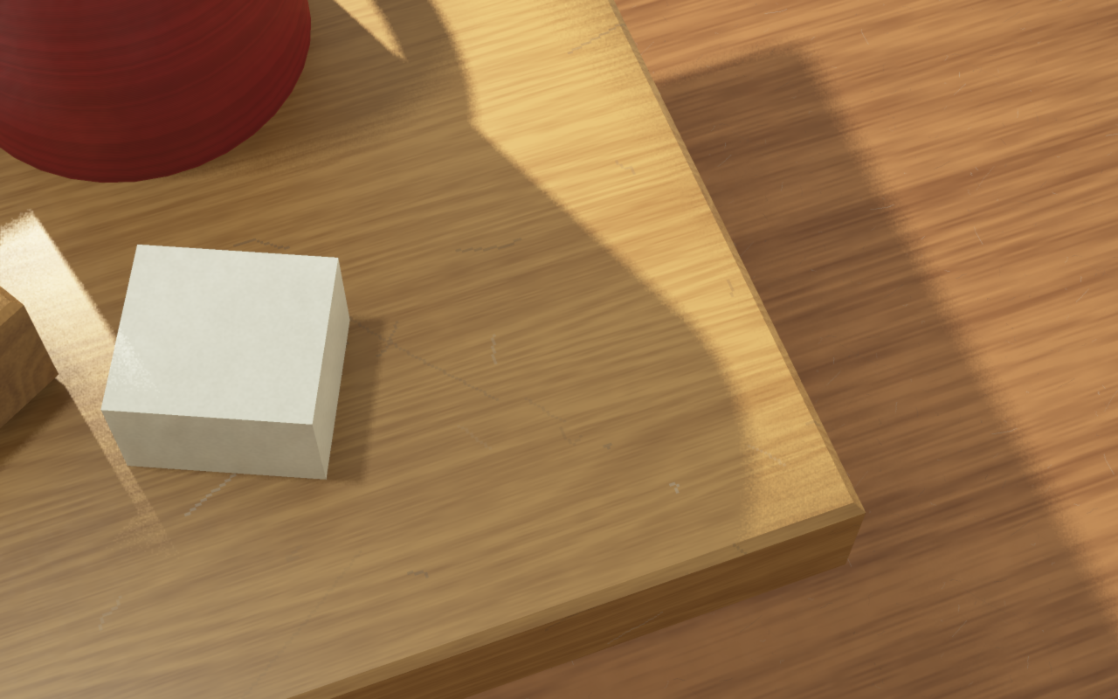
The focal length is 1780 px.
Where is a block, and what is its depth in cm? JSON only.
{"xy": [228, 362], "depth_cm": 32.2}
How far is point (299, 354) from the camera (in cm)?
32.3
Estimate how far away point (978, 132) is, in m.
1.165
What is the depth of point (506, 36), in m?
0.389
